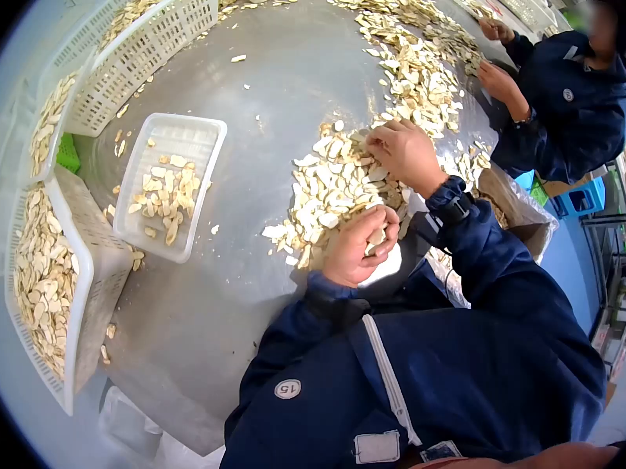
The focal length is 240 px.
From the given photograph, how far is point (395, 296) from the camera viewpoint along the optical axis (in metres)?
0.403

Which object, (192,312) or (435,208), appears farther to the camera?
(192,312)

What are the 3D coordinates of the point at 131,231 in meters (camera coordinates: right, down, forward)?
(-0.368, -0.002, 0.386)

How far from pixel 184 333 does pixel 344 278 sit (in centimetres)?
32.6

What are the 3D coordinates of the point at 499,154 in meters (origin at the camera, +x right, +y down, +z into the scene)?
(0.560, -0.238, 0.538)

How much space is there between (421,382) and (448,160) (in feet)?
1.391

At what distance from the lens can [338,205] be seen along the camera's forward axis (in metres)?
0.404

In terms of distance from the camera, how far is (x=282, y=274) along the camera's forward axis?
1.336ft

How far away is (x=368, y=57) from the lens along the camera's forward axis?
42.3 cm

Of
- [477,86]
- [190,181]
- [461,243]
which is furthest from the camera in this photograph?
[477,86]

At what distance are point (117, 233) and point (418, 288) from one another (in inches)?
23.53

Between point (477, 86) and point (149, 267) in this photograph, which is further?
point (477, 86)

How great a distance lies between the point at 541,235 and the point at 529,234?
0.322 feet

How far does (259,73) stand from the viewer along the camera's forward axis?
41.2cm

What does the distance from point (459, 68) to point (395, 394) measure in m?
0.725

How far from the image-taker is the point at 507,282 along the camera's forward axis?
235 millimetres

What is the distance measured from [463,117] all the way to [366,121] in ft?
0.824

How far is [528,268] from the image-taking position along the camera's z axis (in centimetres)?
23.2

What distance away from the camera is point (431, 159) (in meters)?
0.324

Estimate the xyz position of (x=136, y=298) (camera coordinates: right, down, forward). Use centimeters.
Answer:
(-36.8, 13.5, 38.7)

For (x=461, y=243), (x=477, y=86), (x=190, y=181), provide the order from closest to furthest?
(x=461, y=243) < (x=190, y=181) < (x=477, y=86)

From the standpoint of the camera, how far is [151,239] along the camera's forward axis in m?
0.389
